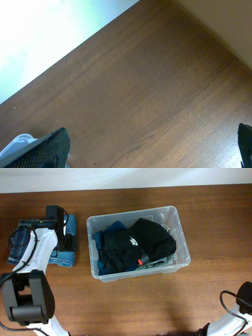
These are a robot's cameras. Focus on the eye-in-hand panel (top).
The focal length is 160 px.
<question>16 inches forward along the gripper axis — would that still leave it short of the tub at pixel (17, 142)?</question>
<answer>no</answer>
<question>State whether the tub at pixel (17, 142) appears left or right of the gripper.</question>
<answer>Measured against the claw, the tub at pixel (17, 142) lies left.</answer>
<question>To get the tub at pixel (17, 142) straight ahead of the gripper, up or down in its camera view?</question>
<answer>As shown by the wrist cam, the gripper reaches the tub at pixel (17, 142) in aim by moving down.</answer>
